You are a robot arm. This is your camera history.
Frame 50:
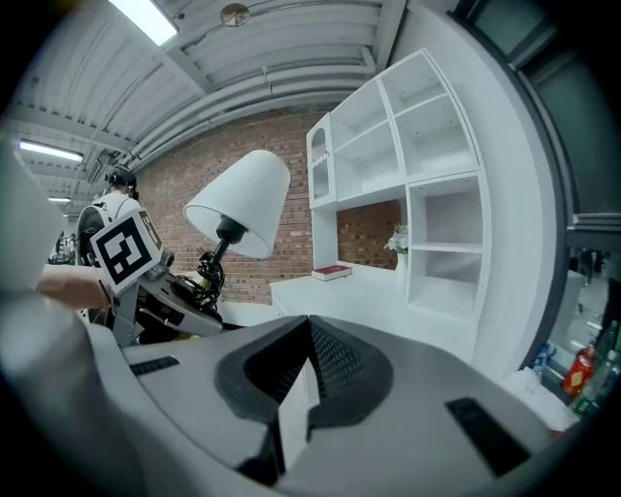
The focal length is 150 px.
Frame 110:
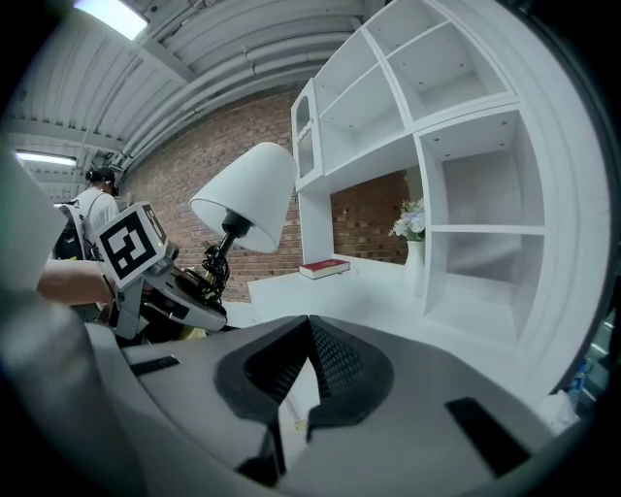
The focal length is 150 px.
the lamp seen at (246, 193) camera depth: 180 millimetres
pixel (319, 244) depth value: 956 millimetres
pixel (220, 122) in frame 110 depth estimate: 1134 millimetres
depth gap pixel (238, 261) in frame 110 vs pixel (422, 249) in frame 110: 835 millimetres
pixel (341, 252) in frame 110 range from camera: 1121 millimetres
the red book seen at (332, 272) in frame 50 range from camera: 994 millimetres
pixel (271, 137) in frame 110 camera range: 1086 millimetres
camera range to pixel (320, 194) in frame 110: 935 millimetres
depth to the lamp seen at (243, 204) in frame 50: 173 millimetres
